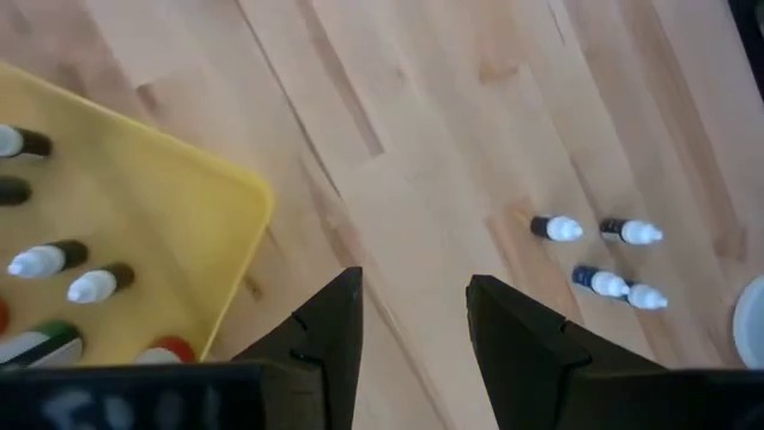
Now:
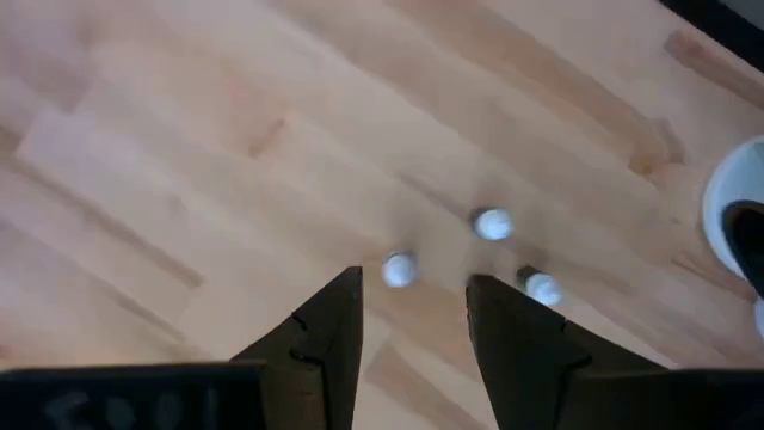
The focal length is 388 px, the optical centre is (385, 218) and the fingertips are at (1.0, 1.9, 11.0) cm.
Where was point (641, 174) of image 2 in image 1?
[716, 255]
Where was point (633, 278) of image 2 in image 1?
[676, 325]
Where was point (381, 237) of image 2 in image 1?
[536, 198]
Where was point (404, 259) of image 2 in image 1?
[572, 221]
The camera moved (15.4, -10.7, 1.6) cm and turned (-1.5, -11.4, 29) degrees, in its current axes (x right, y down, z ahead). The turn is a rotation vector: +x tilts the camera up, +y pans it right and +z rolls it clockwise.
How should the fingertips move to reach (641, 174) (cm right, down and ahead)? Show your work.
In image 1: (716, 255)
Lens distortion: small
Corrected for the turn = (716, 255) rotated by (1.5, 11.4, -29) degrees = (844, 27)
Shift in x = 844 − 641 = 203 px
Pixels from centre = 844 − 385 = 459 px
Depth = (focal length × move right − pixels from centre × move ahead) / shift = (388 × 15.4 − 459 × 1.6) / 203 = (5975.2 − 734.4) / 203 = 5240.8 / 203 = 25.8 cm
Right of the camera ≈ 17.2 cm
Down from the camera ≈ -3.0 cm
From the fingertips = (right, down, depth) − fingertips = (17.2, -3.0, 25.8) − (1.0, 1.9, 11.0) = (16.2, -4.9, 14.8) cm
Between the fingers? no
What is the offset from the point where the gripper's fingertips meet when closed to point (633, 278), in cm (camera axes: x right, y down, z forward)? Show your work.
In image 1: (676, 325)
Lens distortion: small
Corrected for the turn = (676, 325) rotated by (1.5, 11.4, -29) degrees = (835, 128)
Shift in x = 835 − 633 = 202 px
Pixels from centre = 835 − 385 = 450 px
Depth = (focal length × move right − pixels from centre × move ahead) / shift = (388 × 15.4 − 450 × 1.6) / 202 = (5975.2 − 720) / 202 = 5255.2 / 202 = 26.0 cm
Right of the camera ≈ 16.8 cm
Down from the camera ≈ 4.1 cm
From the fingertips = (right, down, depth) − fingertips = (16.8, 4.1, 26.0) − (1.0, 1.9, 11.0) = (15.8, 2.2, 15.0) cm
Between the fingers? no
